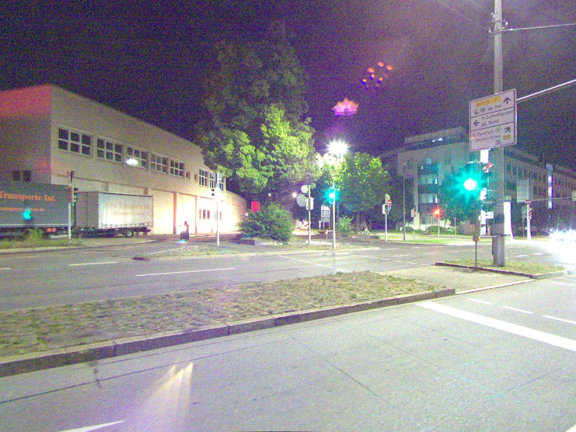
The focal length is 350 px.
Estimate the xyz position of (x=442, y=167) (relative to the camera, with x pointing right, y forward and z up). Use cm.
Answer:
(2914, 6742, 865)

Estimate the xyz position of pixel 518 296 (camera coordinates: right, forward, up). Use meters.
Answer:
(4.72, 7.36, -1.59)

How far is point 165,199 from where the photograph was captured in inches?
1642

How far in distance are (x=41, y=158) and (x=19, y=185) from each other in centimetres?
608

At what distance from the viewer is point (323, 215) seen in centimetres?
5388

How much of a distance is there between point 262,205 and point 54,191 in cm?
1455

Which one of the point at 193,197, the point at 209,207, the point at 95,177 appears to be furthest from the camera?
the point at 209,207

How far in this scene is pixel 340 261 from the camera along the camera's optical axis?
1302 centimetres

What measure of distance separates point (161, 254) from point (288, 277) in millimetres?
6971

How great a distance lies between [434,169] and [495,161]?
17.6 m

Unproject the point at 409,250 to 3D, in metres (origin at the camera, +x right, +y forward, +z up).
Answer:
(6.73, 19.82, -1.81)

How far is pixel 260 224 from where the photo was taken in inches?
959

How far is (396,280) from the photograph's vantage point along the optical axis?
7927 millimetres

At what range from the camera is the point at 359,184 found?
128 feet

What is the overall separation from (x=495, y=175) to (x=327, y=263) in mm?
76561

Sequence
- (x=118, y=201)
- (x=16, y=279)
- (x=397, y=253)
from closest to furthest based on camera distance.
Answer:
(x=16, y=279) → (x=397, y=253) → (x=118, y=201)

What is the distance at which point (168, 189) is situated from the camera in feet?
138

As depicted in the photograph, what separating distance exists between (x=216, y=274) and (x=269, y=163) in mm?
14006

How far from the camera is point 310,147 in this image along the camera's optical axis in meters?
27.3

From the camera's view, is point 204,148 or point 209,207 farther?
point 209,207

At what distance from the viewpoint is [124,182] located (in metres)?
35.0

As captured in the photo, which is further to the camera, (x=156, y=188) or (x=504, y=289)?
(x=156, y=188)

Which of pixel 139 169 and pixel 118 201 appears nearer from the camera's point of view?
pixel 118 201
